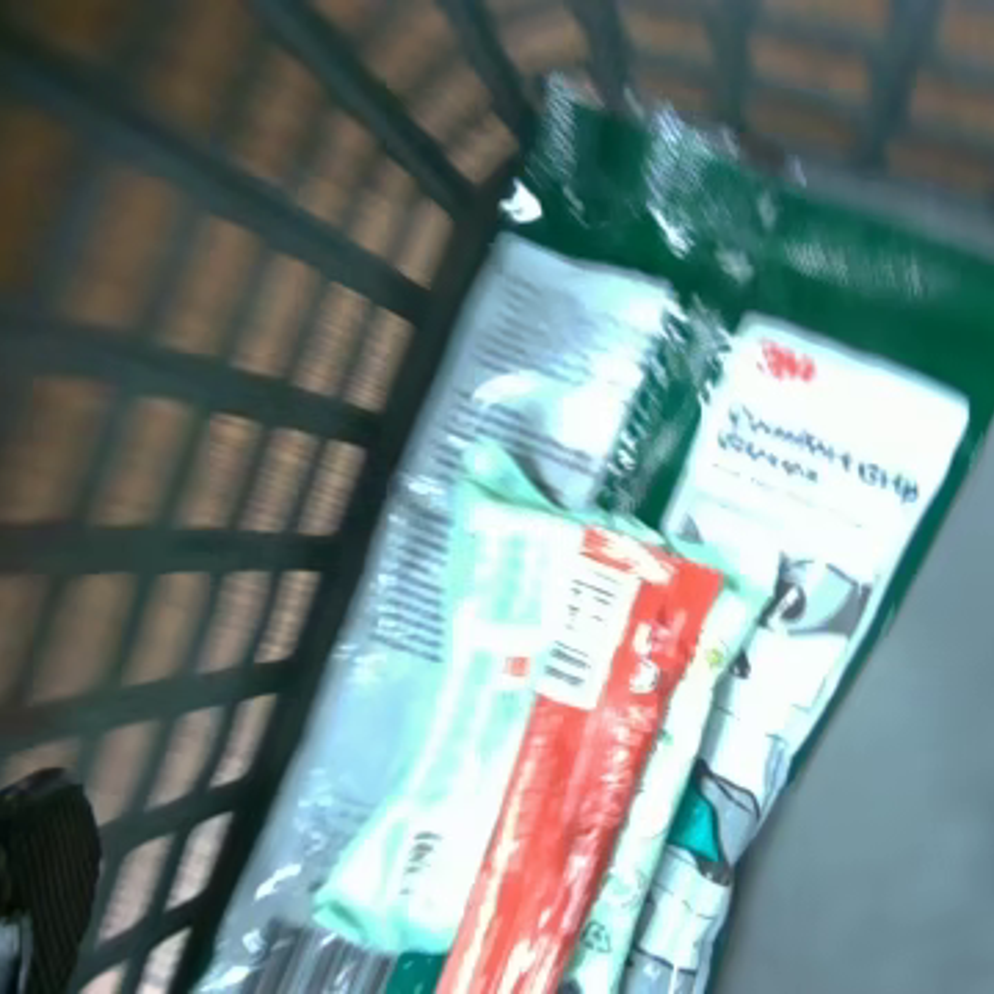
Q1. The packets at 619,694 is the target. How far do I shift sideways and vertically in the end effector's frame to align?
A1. The alignment correction needed for the packets at 619,694 in the tool frame is 0.013 m right and 0.057 m down.

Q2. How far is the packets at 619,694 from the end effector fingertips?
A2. The fingertips are 0.110 m from the packets at 619,694.

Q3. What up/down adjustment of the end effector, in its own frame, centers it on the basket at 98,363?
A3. The TCP, moving up or down in the gripper's own frame to center on the basket at 98,363, needs to go 0.026 m up.

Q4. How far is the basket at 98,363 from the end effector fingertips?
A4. The fingertips are 0.113 m from the basket at 98,363.

